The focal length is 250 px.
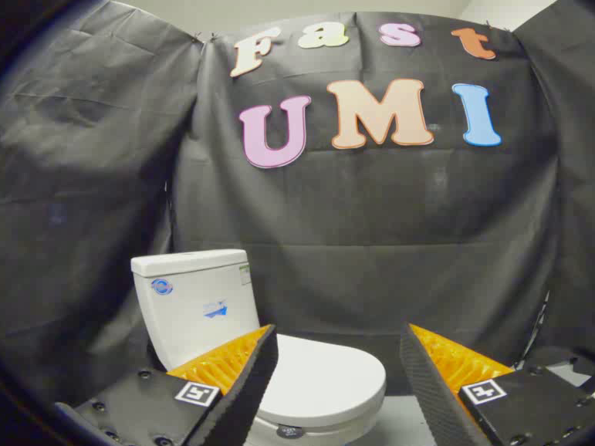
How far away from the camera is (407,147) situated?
76.1 cm

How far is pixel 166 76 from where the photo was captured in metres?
0.86

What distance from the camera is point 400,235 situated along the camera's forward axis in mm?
795

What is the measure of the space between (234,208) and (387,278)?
644 mm

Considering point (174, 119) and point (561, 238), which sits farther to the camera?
point (174, 119)

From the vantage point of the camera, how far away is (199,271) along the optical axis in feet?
2.03

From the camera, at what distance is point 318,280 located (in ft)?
2.86

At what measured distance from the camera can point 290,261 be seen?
905mm

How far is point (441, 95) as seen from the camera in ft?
2.32

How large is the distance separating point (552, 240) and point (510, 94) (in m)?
0.73

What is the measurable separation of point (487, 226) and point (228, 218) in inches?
38.46

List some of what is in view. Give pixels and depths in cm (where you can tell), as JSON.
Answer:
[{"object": "toilet", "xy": [285, 363]}, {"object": "tank", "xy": [195, 307], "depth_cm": 58.4}]

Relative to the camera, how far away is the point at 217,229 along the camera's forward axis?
98.0 centimetres

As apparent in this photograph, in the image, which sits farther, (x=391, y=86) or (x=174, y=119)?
(x=174, y=119)

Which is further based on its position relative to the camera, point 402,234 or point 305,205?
point 305,205

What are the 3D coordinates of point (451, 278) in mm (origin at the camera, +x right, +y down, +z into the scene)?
(521, 219, 733)

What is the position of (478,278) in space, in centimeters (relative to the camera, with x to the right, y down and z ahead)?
(62.3, 22.2, 70.1)

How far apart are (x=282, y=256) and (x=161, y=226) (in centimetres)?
54.2
